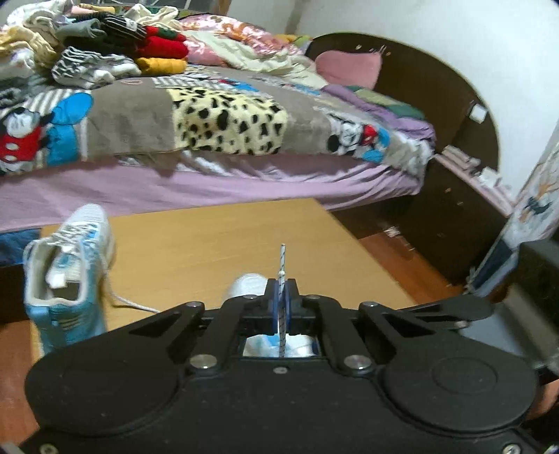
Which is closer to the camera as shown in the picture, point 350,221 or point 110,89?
point 110,89

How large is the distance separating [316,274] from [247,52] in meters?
1.291

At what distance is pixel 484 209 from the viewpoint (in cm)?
90.0

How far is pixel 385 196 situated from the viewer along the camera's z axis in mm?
1039

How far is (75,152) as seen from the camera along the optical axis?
350 mm

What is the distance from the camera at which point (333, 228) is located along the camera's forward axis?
59.6cm

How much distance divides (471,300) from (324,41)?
7.452 feet

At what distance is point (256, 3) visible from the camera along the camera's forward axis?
177.1 cm

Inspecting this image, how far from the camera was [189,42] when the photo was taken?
1.008 meters

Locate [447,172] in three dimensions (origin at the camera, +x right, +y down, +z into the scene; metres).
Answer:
(0.806, -0.253, 1.051)

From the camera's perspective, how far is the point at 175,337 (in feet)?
0.225

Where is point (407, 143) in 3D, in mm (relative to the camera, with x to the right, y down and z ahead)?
(558, -359, 1010)

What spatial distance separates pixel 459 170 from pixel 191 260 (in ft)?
4.047

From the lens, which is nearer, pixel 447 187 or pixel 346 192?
pixel 346 192

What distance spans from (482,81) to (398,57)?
23.20 inches

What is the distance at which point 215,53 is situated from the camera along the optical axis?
1090 millimetres

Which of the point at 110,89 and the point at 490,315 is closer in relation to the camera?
the point at 490,315

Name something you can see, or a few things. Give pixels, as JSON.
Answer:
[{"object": "speckled lace", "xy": [281, 258]}]
